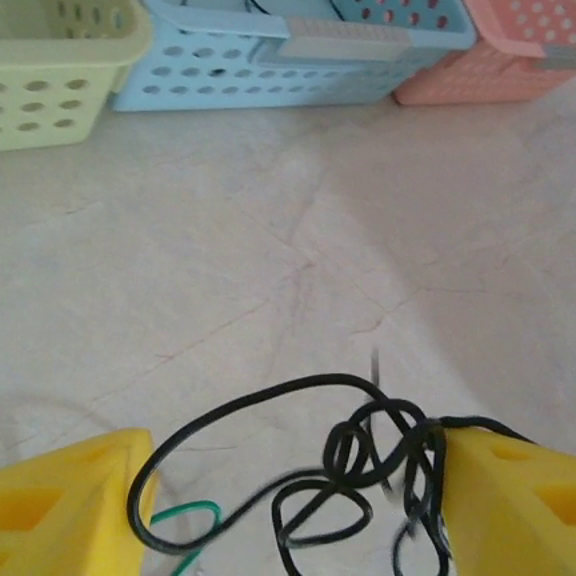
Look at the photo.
If the gripper is at the image centre, which way, left or right, must it move in the image to reach the yellow basket at x=42, y=15?
Left.

Would the yellow basket at x=42, y=15 have to move leftward in the picture to reach its centre?
No.

